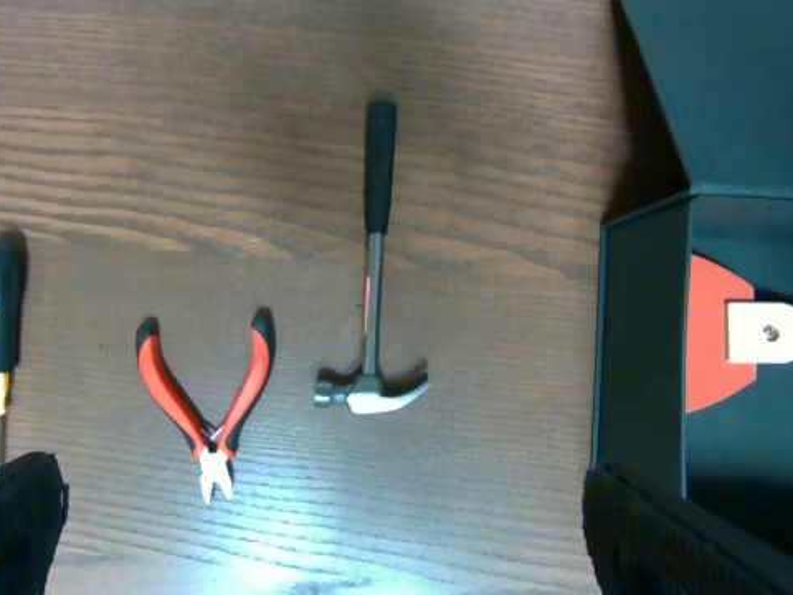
closest to fingertips between the small hammer at pixel column 364, row 394 and the orange scraper at pixel column 745, row 331 = small hammer
closest to fingertips between the green-handled screwdriver at pixel column 0, row 265 and the dark teal-green cardboard box at pixel column 745, row 60 = green-handled screwdriver
